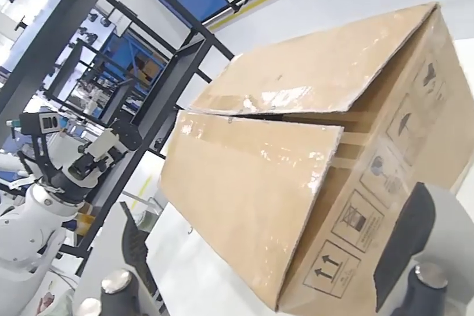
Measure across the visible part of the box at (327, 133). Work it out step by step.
Physical size: about 23.7 cm
Edges: (240, 276), (404, 9)
Apparent size = sqrt((404 - 240)^2 + (276 - 9)^2) = 313 px
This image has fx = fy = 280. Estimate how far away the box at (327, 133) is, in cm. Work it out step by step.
Distance = focal length * physical size / apparent size = 280 * 23.7 / 313 = 21.2 cm
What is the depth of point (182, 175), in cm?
34.5
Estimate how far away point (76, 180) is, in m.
0.420
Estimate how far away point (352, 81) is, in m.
0.193
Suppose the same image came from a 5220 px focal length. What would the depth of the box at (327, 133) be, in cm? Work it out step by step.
Distance = focal length * physical size / apparent size = 5220 * 23.7 / 313 = 395.3 cm
